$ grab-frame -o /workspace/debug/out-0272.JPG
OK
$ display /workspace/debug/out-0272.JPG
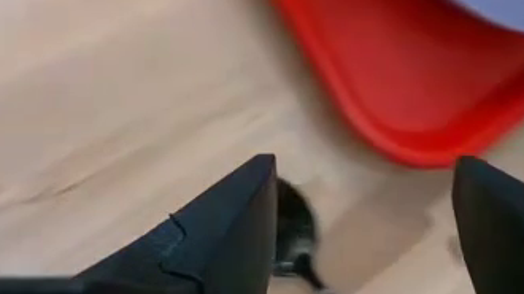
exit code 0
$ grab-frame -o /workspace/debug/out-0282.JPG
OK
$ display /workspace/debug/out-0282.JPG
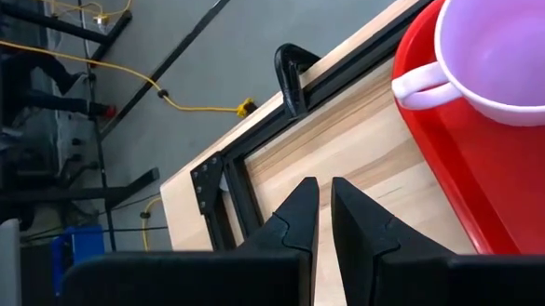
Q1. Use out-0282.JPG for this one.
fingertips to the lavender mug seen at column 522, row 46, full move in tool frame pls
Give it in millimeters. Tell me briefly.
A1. Should be 144mm right, 47mm up and 122mm forward.

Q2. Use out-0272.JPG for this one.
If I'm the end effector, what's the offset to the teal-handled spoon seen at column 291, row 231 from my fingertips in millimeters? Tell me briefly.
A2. 29mm left, 112mm down and 144mm forward to reach the teal-handled spoon seen at column 291, row 231.

